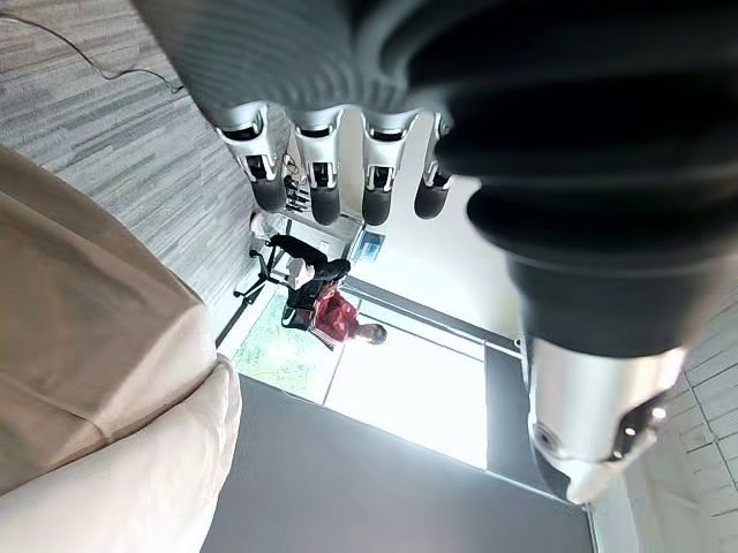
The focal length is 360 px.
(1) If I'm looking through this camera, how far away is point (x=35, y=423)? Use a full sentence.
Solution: Point (x=35, y=423) lies at roughly 33.4 centimeters from the camera.
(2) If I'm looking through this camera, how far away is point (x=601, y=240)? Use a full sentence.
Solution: Point (x=601, y=240) lies at roughly 6.5 centimeters from the camera.
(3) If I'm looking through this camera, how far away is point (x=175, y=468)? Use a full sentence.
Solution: Point (x=175, y=468) lies at roughly 45.5 centimeters from the camera.
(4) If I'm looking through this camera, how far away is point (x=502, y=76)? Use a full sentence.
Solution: Point (x=502, y=76) lies at roughly 5.6 centimeters from the camera.
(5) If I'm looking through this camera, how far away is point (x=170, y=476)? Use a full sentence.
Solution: Point (x=170, y=476) lies at roughly 44.7 centimeters from the camera.
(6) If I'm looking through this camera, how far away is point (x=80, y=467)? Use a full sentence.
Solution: Point (x=80, y=467) lies at roughly 34.9 centimeters from the camera.
